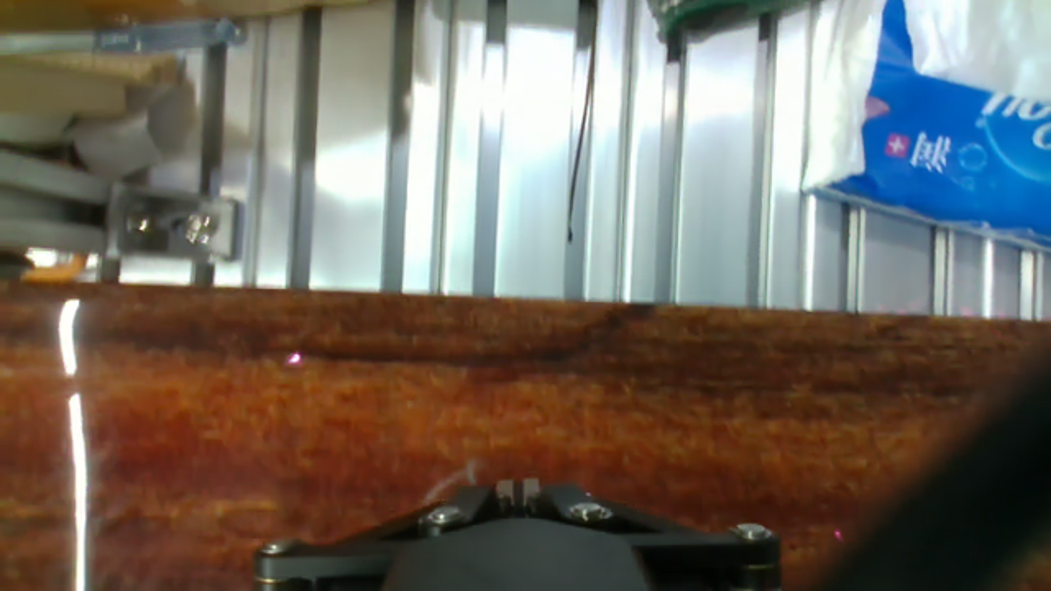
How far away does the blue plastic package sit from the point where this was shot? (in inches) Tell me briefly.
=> About 11.3 in.
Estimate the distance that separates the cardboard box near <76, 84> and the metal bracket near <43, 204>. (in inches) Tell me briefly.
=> Around 1.7 in, point to point.
